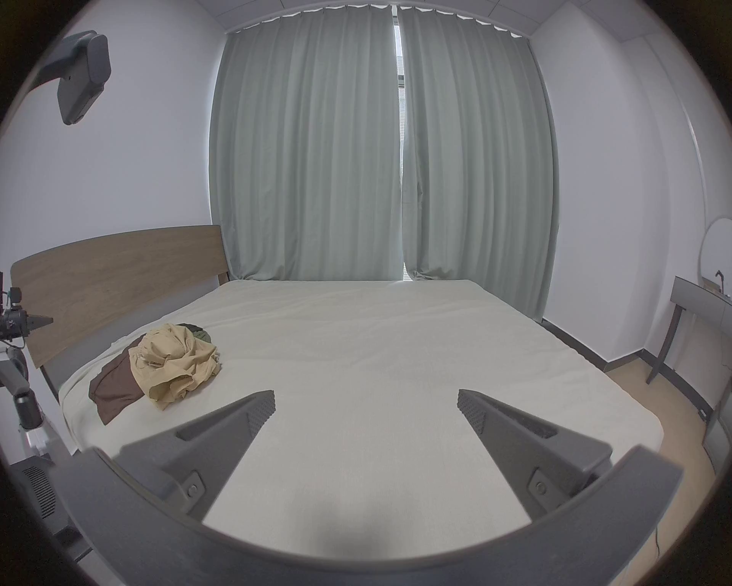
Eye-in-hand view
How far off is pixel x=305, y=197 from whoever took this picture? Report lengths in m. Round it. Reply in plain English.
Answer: In camera coordinates, pixel x=305, y=197 has a depth of 1.29 m.
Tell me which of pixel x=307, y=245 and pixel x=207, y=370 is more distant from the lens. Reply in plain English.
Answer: As for pixel x=307, y=245 and pixel x=207, y=370, the farther away is pixel x=307, y=245.
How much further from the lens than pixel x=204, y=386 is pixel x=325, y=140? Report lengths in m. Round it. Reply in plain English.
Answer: Measured from the camera, pixel x=325, y=140 sits behind pixel x=204, y=386 by 0.74 m.
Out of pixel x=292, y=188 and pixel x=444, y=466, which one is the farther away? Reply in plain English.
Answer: Between pixel x=292, y=188 and pixel x=444, y=466, the object deeper in the scene is pixel x=292, y=188.
